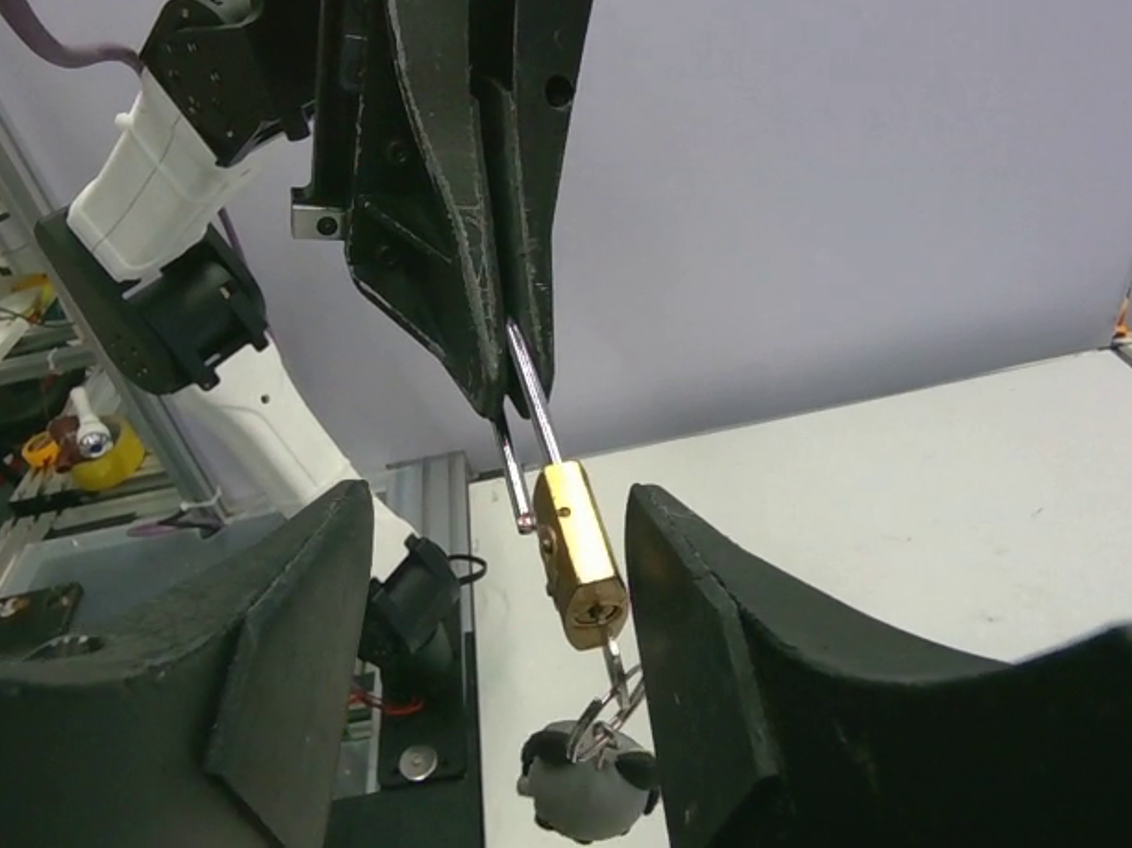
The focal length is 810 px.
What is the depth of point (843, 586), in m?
0.685
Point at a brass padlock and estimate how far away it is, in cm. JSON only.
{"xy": [586, 587], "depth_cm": 13.8}
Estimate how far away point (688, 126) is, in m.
0.721
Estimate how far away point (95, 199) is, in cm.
44.5
